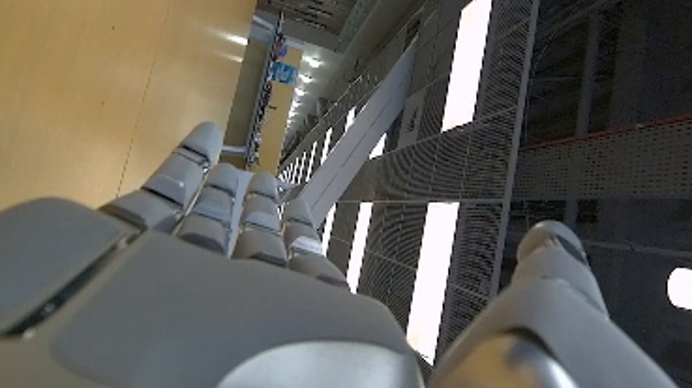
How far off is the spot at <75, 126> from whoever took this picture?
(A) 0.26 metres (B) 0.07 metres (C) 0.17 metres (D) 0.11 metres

(A)

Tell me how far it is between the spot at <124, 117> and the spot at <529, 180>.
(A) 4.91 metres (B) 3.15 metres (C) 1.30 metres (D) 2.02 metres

(B)

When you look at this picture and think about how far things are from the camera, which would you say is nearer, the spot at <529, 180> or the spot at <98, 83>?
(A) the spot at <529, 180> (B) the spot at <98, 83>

(B)

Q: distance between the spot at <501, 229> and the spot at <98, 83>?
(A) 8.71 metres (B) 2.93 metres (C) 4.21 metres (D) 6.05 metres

(B)

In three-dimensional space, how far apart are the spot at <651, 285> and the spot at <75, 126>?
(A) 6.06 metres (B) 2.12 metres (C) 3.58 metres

(C)

